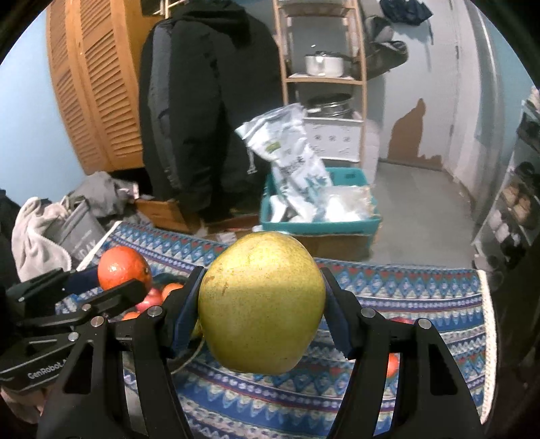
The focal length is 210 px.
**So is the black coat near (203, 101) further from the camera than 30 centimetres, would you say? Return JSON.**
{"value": true}

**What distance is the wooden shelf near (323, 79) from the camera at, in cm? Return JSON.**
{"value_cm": 57.9}

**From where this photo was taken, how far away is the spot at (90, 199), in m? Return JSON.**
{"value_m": 0.735}

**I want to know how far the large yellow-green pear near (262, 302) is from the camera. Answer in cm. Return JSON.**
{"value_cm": 7.6}

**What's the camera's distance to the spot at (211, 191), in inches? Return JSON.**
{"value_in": 28.2}

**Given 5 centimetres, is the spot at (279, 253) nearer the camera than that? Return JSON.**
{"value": false}

